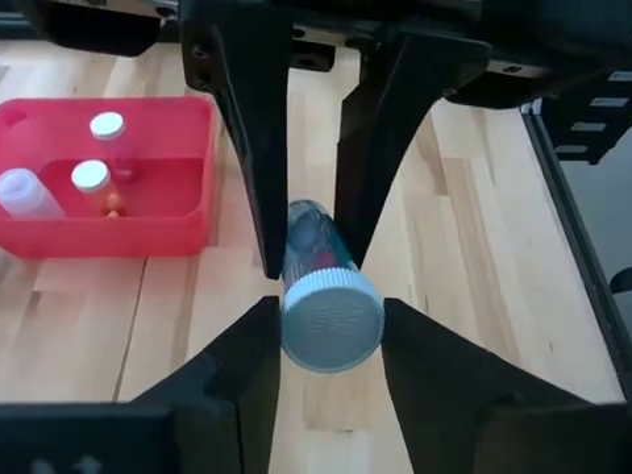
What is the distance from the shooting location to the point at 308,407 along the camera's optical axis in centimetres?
29.0

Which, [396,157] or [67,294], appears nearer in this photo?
[396,157]

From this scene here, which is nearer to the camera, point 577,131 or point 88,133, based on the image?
point 88,133

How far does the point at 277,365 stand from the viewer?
0.091m

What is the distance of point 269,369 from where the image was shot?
81 mm

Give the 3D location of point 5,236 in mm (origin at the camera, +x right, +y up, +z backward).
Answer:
(-225, 1, -296)

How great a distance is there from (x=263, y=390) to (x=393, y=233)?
0.301 m

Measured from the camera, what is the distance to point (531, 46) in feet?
0.437

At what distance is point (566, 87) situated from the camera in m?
0.153

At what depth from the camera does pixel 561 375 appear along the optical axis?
31.3cm

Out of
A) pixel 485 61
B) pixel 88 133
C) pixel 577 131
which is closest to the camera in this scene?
pixel 485 61

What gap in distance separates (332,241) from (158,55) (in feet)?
1.455

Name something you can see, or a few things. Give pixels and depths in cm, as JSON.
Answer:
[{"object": "red bin", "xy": [184, 170], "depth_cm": 38.5}]

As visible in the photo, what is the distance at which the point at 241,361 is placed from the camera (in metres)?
0.070

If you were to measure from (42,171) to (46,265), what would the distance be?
99mm

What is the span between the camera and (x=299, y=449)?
27.6 cm

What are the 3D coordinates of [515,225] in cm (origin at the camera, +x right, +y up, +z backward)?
(17.3, 1.0, -38.0)

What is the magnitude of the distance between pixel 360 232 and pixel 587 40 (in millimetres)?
82
